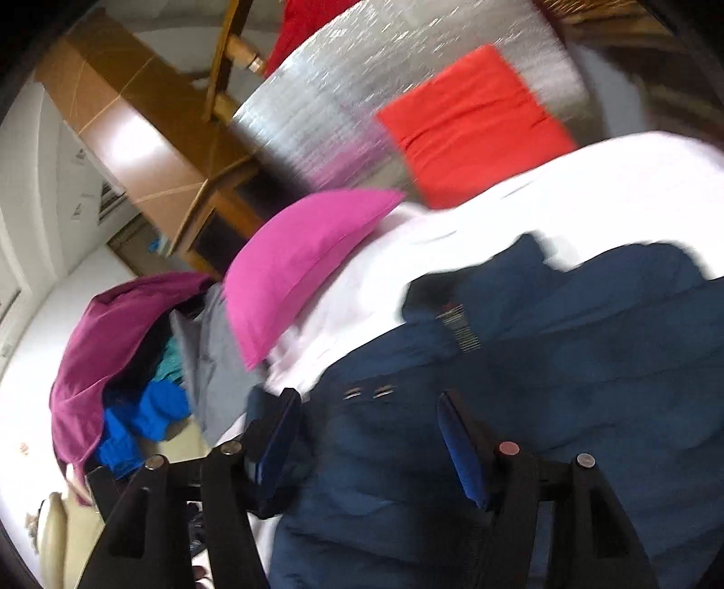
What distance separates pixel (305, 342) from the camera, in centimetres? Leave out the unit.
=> 56
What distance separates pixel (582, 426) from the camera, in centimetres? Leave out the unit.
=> 14
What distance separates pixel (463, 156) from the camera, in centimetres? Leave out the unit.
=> 51
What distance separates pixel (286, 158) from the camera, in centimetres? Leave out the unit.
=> 80
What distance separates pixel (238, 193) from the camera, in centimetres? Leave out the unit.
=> 77
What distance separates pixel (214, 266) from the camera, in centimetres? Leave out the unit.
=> 95
